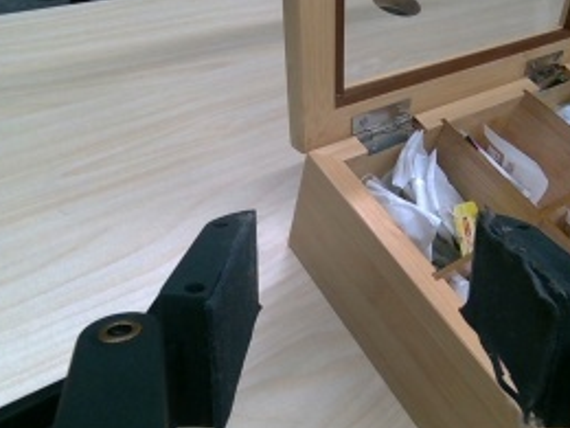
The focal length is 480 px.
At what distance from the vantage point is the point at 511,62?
0.269 metres

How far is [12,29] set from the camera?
37.0cm

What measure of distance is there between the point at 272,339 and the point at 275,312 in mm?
15

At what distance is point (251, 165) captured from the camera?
0.311 metres

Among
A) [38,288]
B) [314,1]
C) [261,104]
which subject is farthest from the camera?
[261,104]

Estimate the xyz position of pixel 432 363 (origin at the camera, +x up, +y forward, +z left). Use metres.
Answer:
(-0.061, 0.188, -0.060)

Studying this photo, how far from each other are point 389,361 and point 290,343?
0.050 m

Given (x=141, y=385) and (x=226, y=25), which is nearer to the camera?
(x=141, y=385)

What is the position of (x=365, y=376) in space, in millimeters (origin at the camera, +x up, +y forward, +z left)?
(-80, 231, -40)

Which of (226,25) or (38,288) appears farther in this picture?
(226,25)

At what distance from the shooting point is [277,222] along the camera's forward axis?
0.934 ft

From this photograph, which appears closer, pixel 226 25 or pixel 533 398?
pixel 533 398

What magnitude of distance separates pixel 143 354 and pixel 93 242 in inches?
8.54

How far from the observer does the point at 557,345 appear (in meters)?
0.067

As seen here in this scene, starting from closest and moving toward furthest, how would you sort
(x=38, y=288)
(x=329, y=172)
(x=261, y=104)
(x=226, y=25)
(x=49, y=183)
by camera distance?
1. (x=329, y=172)
2. (x=38, y=288)
3. (x=49, y=183)
4. (x=261, y=104)
5. (x=226, y=25)

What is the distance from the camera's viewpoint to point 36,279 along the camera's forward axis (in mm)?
246

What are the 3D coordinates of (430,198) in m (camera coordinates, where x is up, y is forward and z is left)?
(0.007, 0.206, -0.064)

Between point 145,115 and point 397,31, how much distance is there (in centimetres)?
17.9

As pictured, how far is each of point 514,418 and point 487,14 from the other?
0.212m

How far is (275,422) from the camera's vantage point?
21.4 cm

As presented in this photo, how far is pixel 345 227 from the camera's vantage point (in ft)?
0.694

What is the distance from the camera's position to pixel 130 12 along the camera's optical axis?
0.405 meters

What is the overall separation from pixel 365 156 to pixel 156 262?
12.3 centimetres
